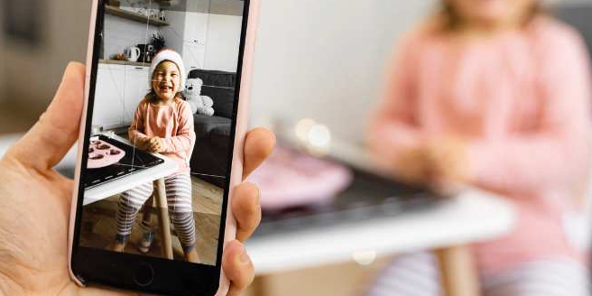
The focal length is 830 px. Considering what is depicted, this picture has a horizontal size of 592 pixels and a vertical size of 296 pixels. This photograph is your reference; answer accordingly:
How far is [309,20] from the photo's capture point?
2.25 metres

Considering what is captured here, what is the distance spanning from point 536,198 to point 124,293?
2.42 feet

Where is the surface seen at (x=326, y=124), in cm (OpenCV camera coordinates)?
(8, -6, 235)

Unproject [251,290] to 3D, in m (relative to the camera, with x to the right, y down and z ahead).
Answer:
(-0.06, 0.20, 1.20)

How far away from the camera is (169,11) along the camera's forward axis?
0.39m

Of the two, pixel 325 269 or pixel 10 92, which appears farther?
pixel 10 92

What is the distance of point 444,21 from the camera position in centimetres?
124

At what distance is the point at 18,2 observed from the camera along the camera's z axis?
282 cm

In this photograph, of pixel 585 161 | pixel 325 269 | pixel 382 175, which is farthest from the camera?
pixel 325 269

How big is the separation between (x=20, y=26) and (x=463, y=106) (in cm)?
213

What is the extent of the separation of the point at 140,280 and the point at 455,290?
486 mm

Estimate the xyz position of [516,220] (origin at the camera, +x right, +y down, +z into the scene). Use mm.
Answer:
(266, 88, 1023)

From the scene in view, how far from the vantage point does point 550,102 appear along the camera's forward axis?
42.9 inches

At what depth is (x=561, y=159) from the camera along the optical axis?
1.04 m

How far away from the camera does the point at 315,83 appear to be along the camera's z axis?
2.30 metres

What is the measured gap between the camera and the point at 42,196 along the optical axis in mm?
442

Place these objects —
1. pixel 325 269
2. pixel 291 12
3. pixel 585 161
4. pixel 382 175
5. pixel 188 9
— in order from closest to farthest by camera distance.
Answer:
pixel 188 9, pixel 382 175, pixel 585 161, pixel 325 269, pixel 291 12

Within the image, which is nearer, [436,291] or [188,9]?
[188,9]

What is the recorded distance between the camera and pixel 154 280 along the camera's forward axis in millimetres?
416

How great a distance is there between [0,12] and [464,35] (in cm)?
203

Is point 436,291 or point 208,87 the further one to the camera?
point 436,291

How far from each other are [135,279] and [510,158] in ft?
2.34

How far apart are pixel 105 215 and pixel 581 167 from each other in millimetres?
748
